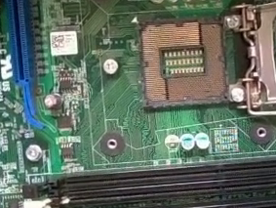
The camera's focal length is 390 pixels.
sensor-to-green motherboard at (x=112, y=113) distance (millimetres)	193
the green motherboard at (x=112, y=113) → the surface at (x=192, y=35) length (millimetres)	55
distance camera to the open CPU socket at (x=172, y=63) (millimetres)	190
